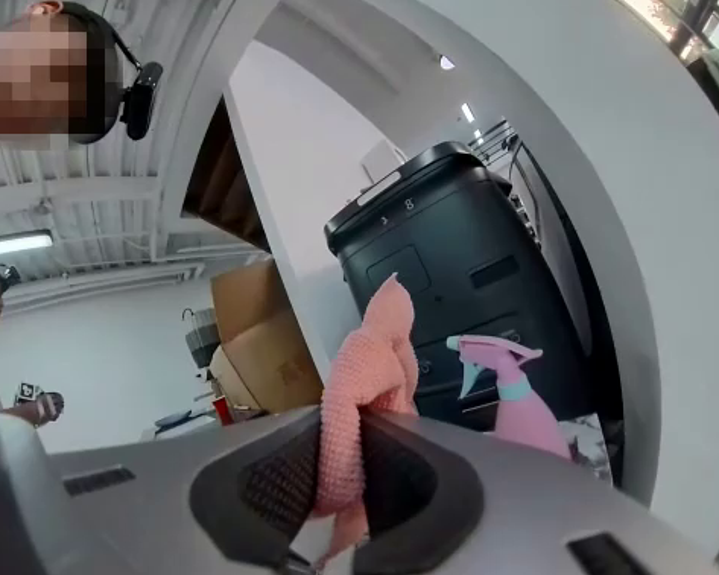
Q: Could you estimate how far the cloth at (368, 370) is from the camera, in millimeters? Return JSON.
A: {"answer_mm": 103}
Q: What is the distance between the camera and the spot at (370, 451), in millimeters? Return JSON.
A: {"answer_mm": 90}
Q: From the camera, how far is the spot at (268, 274), in millimeters? Return JSON.
A: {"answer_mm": 857}
Q: From this vantage point, how far off is the spot at (274, 165), in millimeters? Return JSON.
A: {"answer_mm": 959}
Q: If you measured from the camera, would the spot at (202, 241) or the spot at (353, 406) be closer? Return JSON.
A: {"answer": "spot at (353, 406)"}
Q: quick check: the spot at (274, 154) or the spot at (230, 356) closer to cam? Return JSON.
A: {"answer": "spot at (230, 356)"}
Q: The cloth at (368, 370) and the spot at (370, 451): distance, in millimeters? Return JSON.
A: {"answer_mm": 37}
